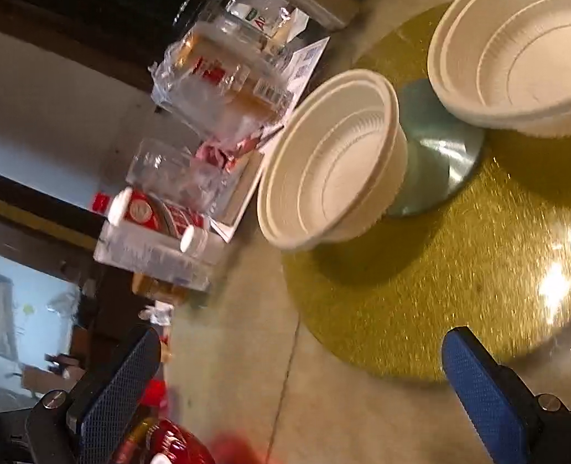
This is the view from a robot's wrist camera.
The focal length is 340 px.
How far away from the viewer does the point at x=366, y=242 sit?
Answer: 24.6cm
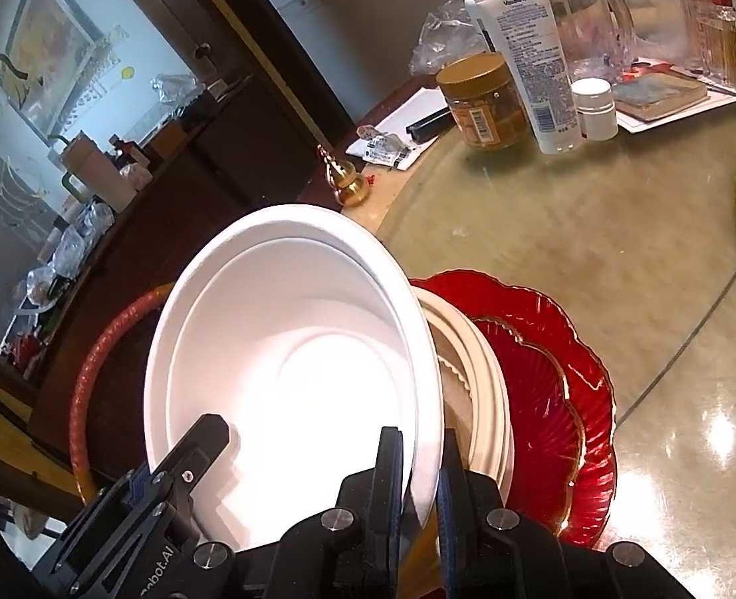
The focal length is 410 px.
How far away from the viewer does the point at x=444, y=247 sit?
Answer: 35.2cm
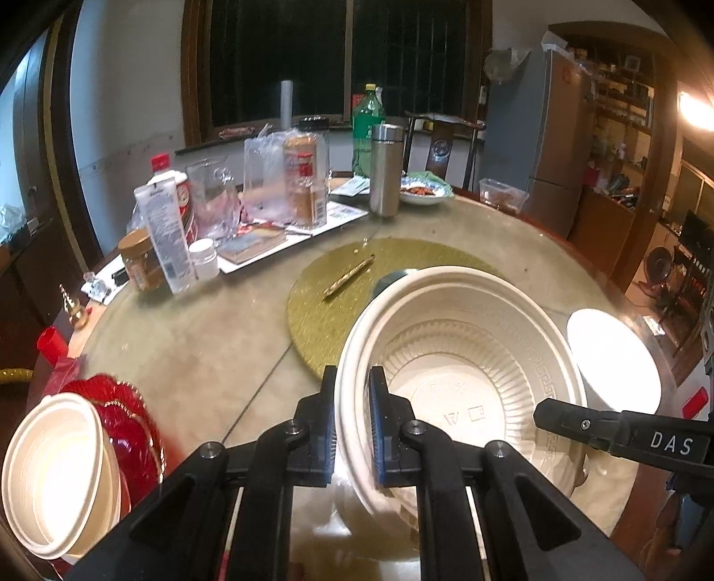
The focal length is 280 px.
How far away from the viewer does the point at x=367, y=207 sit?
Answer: 57.8cm
